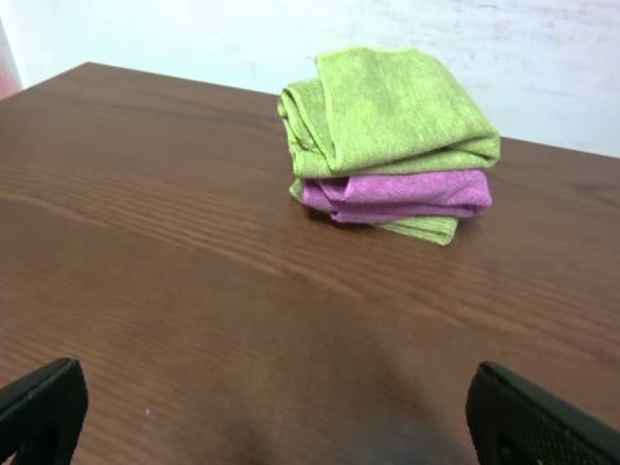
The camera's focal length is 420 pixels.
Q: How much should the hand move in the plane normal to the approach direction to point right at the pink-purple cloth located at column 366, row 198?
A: Right 7.1 centimeters, down 4.5 centimeters
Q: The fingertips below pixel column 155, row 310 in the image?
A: Yes
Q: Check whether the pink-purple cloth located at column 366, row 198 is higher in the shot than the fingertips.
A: Yes
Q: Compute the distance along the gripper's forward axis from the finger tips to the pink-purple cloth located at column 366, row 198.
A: Roughly 23.0 centimeters
